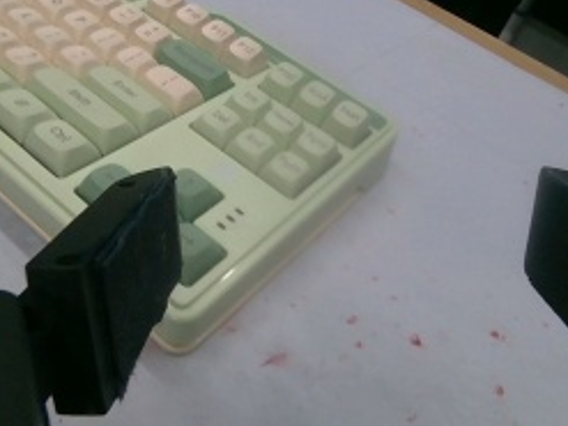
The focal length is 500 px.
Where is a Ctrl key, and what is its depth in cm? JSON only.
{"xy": [56, 143], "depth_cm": 18.2}
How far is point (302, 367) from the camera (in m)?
0.179
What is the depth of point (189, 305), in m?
0.160
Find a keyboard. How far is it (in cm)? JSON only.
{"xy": [77, 77], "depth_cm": 21.9}
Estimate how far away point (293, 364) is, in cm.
17.9
